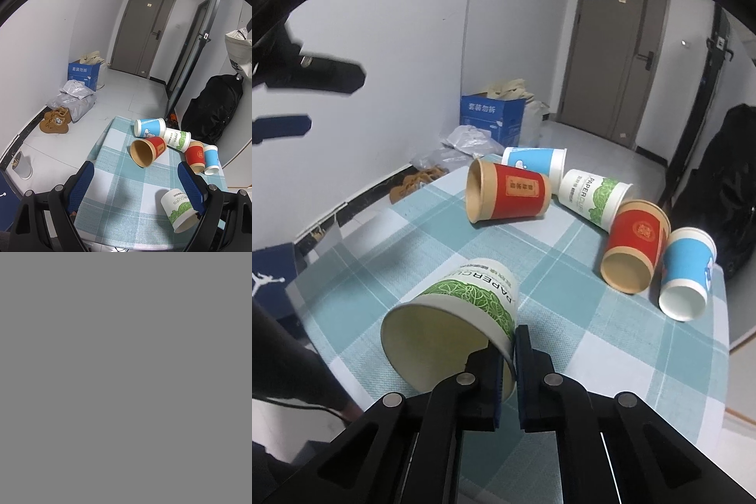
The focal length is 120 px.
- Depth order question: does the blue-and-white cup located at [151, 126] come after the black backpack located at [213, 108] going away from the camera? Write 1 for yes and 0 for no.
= 0
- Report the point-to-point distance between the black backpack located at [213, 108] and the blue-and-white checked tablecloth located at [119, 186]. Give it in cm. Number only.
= 54.8
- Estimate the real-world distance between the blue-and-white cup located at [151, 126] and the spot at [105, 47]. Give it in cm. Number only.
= 223.1
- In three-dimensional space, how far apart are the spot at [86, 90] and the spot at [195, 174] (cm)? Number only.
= 120.2
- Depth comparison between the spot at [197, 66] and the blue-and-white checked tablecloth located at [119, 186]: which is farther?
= spot at [197, 66]
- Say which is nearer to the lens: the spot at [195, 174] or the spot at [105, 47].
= spot at [195, 174]
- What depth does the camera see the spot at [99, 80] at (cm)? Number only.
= 145.2
